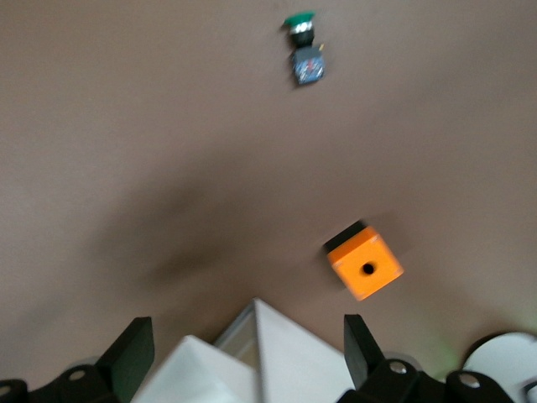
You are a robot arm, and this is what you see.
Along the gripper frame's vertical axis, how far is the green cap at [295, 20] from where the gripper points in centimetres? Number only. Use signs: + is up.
25.0
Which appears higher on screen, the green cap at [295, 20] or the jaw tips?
the green cap at [295, 20]
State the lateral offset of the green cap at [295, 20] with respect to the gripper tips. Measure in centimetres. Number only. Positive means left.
-4.4
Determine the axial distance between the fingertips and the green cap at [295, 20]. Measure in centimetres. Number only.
25.2
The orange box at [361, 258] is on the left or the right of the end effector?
right
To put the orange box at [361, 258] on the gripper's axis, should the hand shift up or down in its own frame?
down
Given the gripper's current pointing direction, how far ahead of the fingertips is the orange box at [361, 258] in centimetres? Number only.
28.4
